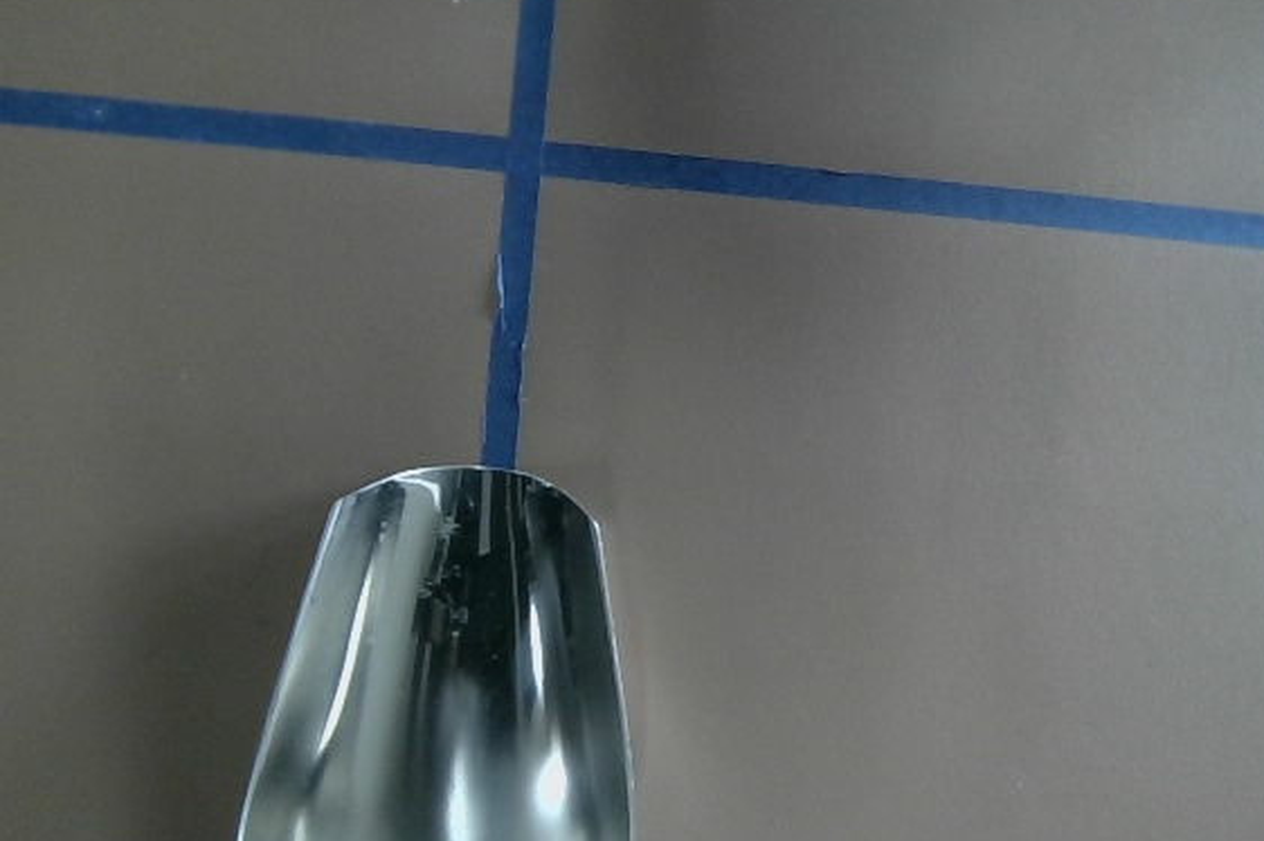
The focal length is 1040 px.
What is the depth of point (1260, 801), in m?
0.32
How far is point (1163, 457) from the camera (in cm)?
31.2
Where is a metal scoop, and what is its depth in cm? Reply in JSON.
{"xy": [441, 772], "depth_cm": 27.4}
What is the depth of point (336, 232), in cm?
29.5
